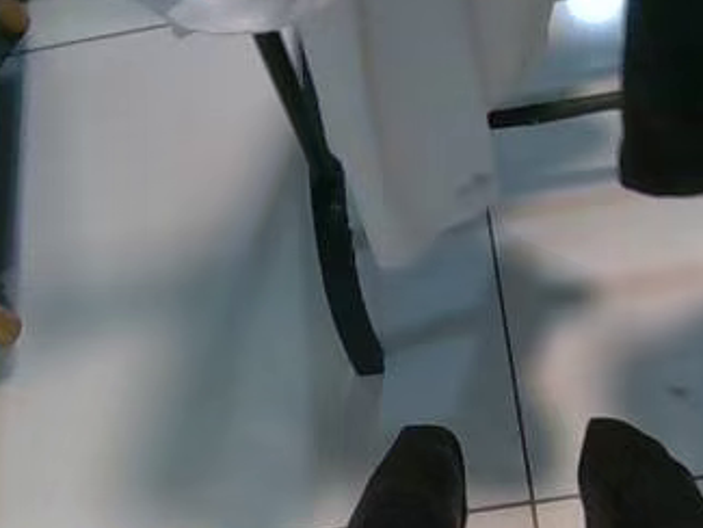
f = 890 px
Straight-line distance, the spot at (46, 297) to the spot at (487, 433) (cm)? Digits only. 43.9
How far would I have to move to get from the spot at (381, 472) to the spot at (617, 297) in a straight line (cm)? Digits only. 66.7
Let me know the depth of the spot at (487, 433). (Unit: cm) Digits only. 69.8
Is the spot at (35, 40) farther from the camera than the spot at (381, 472), or is it the other way around? spot at (35, 40)
Where along the depth axis is the spot at (288, 496), counting from the camera (cm)? Digits only. 71.5
how far apart the spot at (35, 40) and the spot at (288, 496)
(Unit: cm) Digits only. 59.3
Which would the camera see as farther away: the spot at (637, 260) or the spot at (46, 297)? spot at (46, 297)
How far is the spot at (617, 297) from where the picture was taken (cm)? Digits only. 71.9
